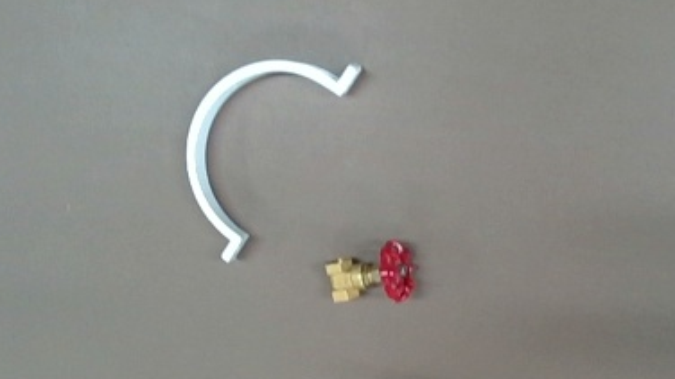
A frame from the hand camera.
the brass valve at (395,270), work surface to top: 4.6 centimetres
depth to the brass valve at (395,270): 57.4 centimetres
